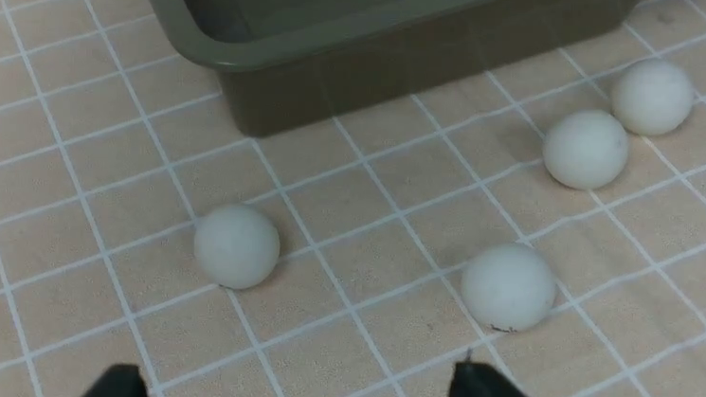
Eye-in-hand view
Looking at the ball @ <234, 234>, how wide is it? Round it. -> Approximately 0.04 metres
